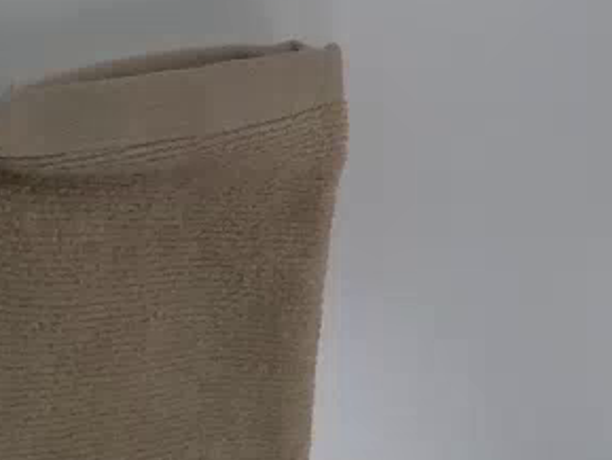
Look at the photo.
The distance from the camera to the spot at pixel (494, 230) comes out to 309 mm.
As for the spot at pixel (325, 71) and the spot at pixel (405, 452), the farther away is the spot at pixel (405, 452).
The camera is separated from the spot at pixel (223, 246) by 242 mm.
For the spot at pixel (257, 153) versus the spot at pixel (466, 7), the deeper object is the spot at pixel (466, 7).
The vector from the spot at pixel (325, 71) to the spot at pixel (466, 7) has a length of 67 mm.
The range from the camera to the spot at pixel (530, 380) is 340 mm.
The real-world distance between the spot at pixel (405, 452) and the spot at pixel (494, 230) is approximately 85 mm.
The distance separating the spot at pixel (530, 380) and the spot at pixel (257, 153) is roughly 167 mm.
